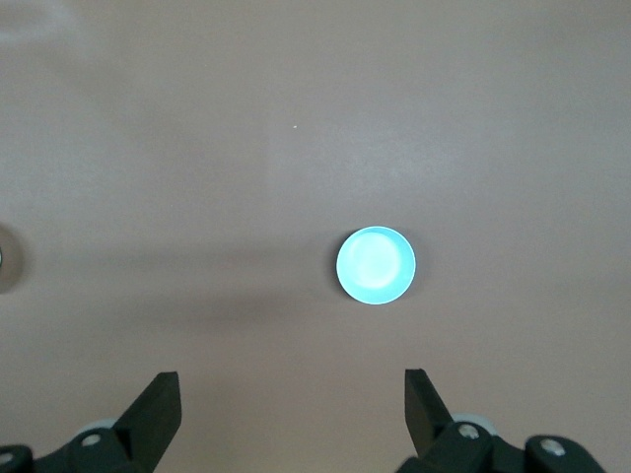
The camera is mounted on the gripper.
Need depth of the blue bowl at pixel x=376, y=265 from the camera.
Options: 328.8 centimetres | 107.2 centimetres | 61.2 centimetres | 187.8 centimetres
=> 61.2 centimetres
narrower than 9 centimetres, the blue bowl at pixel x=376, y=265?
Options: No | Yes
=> No
